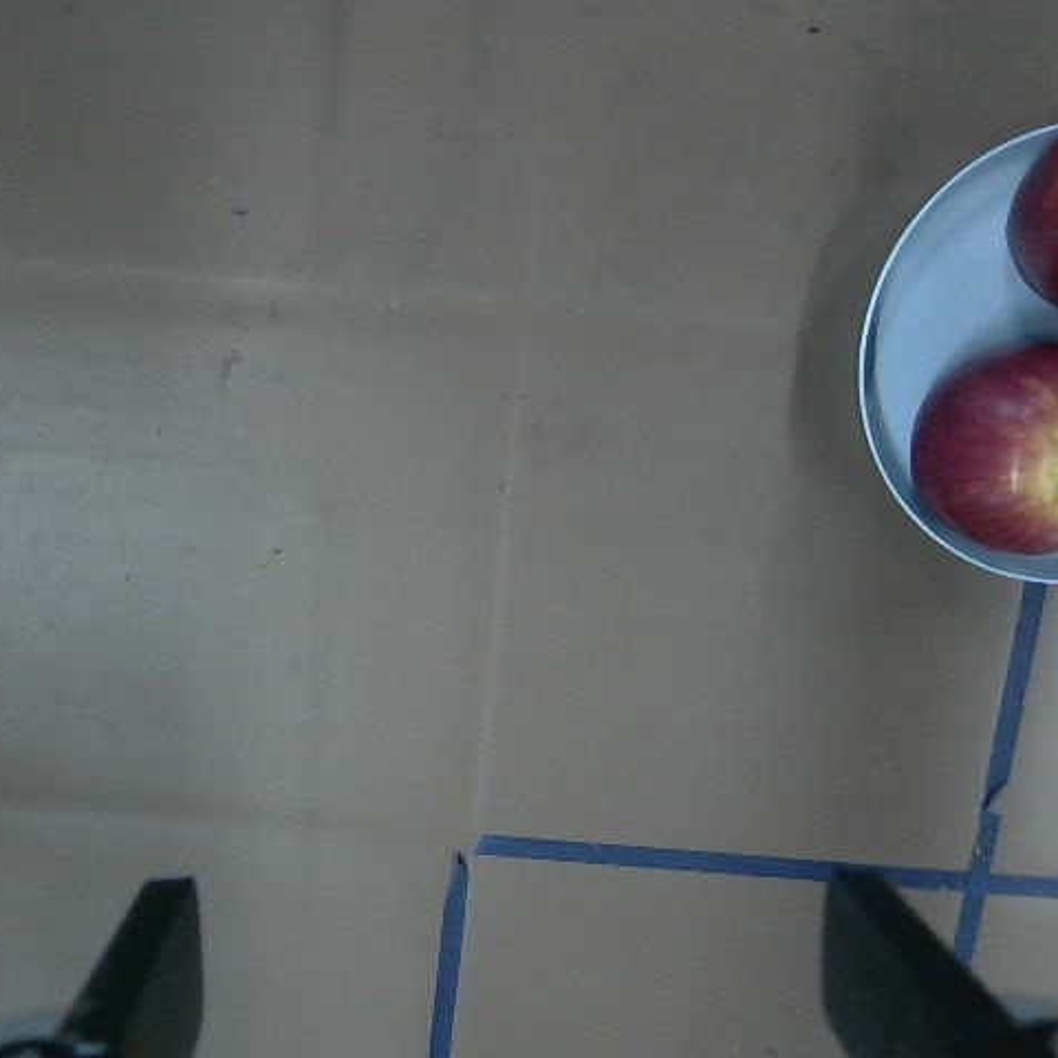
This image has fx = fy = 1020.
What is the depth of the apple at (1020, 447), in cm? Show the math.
Real size ≈ 7.7 cm
Edge pixels: (1020, 344), (1020, 554)
Size in the image = 554 - 344 = 210 px
Distance from the camera = focal length × real size / size in the image = 1020 × 7.7 / 210 = 37.4 cm
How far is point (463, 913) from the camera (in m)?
0.472
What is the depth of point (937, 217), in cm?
40.4
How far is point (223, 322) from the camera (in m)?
0.424
